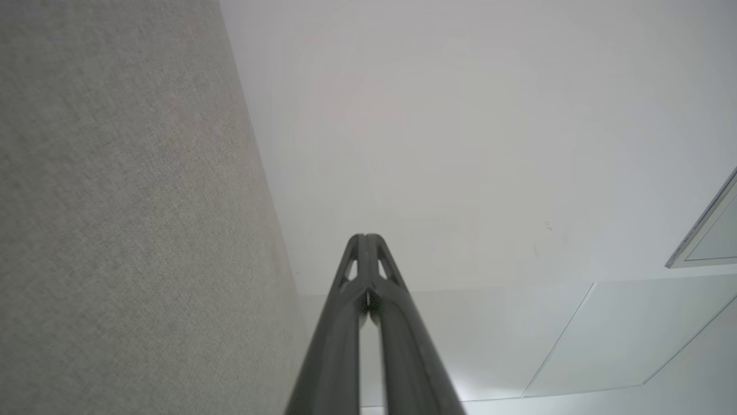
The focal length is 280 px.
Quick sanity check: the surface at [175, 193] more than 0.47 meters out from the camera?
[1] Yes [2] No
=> [2] No
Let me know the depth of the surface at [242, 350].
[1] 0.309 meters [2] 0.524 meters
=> [1] 0.309 meters
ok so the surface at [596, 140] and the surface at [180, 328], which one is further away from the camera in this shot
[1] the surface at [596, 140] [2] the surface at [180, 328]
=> [1] the surface at [596, 140]
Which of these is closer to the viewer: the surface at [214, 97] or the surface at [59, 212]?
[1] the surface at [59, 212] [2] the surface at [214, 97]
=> [1] the surface at [59, 212]
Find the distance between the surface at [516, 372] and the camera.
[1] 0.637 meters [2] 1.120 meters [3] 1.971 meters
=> [2] 1.120 meters
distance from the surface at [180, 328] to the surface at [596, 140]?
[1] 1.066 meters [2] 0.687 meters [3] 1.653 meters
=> [2] 0.687 meters
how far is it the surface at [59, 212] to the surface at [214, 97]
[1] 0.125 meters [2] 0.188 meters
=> [2] 0.188 meters
